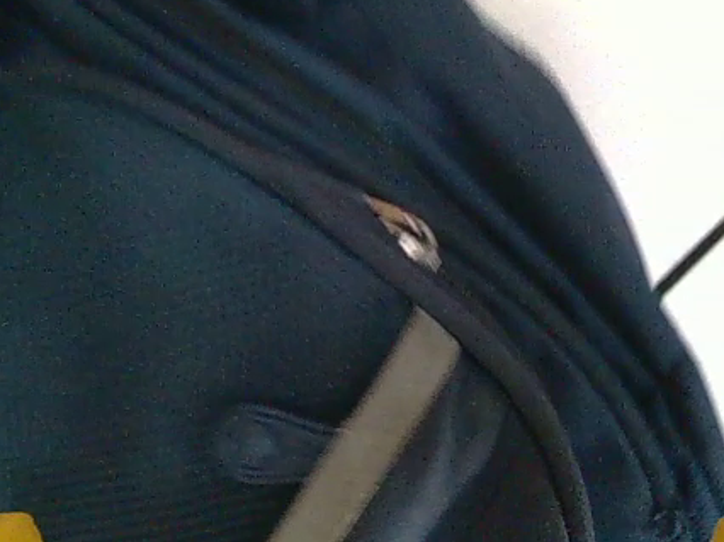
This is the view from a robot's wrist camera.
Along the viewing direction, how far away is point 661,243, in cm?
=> 18
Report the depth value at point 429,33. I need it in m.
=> 0.15
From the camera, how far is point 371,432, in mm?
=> 118
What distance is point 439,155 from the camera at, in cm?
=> 14
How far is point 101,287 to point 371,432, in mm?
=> 56
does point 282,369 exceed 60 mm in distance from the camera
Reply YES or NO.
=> YES.
